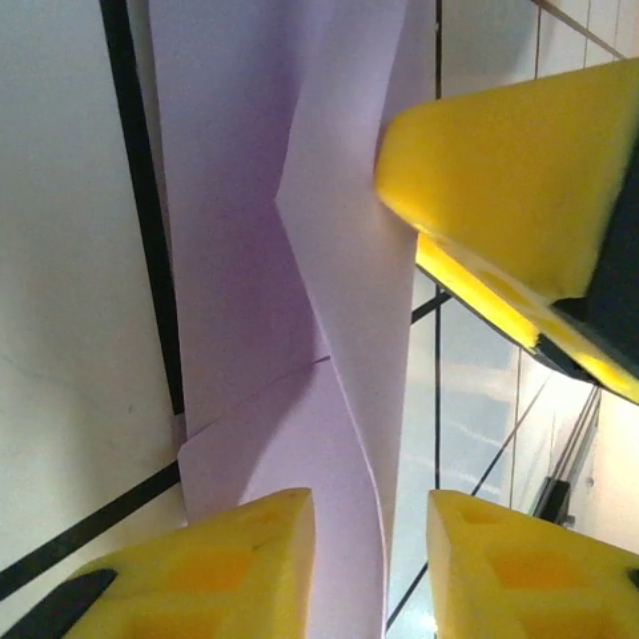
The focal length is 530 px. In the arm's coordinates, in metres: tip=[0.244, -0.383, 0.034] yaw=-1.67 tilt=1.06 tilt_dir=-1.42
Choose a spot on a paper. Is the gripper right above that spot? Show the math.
Paper: pixel (293, 265)
Where the gripper would land: (261, 477)
Offset right in the picture ≈ 0.011 m
Offset up in the picture ≈ 0.042 m
Picture right, in the arm's axes = (cos(yaw), sin(yaw)) = (cos(-1.67), sin(-1.67)) = (-0.099, -0.995)
Picture up, in the arm's axes = (-sin(yaw), cos(yaw)) = (0.995, -0.099)
Move = offset right * picture right + offset up * picture up = 0.011 * (-0.099, -0.995) + 0.042 * (0.995, -0.099) = (0.041, -0.015) m
Target = tip + move = (0.244, -0.383) + (0.041, -0.015) = (0.285, -0.398) m
Distance to move = sqrt(0.041^2 + (-0.015)^2) = 0.044 m
Lined up (within 0.02 m)? 0.044 >= 0.02, so no
